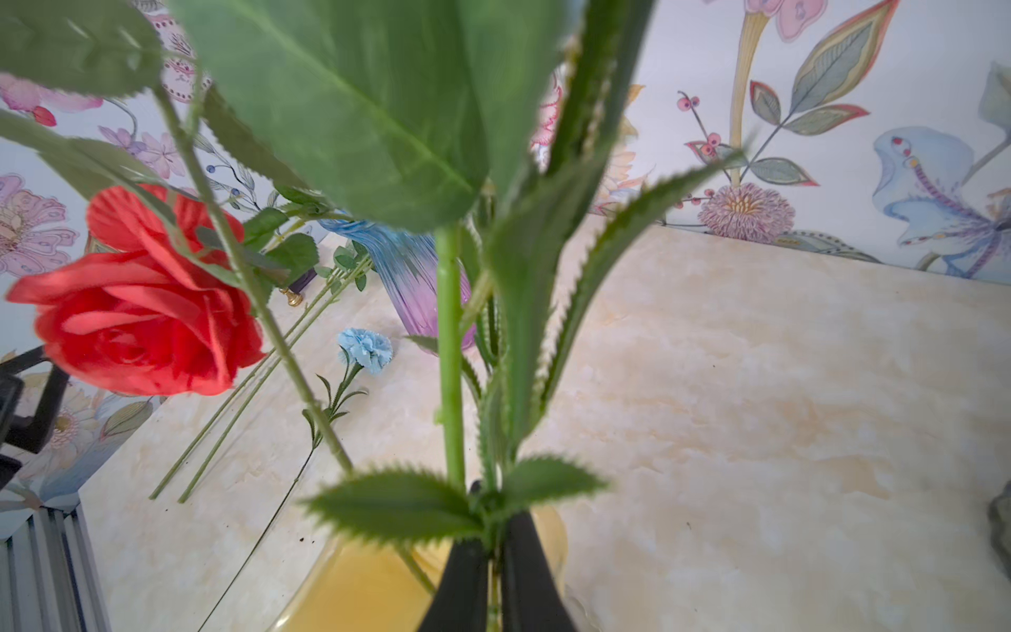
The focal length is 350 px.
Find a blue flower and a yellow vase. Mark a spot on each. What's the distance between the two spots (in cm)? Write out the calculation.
Blue flower: pixel (366, 345), depth ≈ 45.1 cm
Yellow vase: pixel (359, 593), depth ≈ 14.0 cm
Gap across the image ≈ 12.3 cm
Depth gap = 45.1 − 14.0 = 31.1 cm
Distance = √(gap across the image² + depth gap²) = √(12.3² + 31.1²) = 33.4 cm
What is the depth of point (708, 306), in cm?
38.6
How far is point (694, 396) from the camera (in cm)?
34.0
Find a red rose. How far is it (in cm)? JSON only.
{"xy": [142, 325], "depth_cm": 13.5}
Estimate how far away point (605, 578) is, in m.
0.286
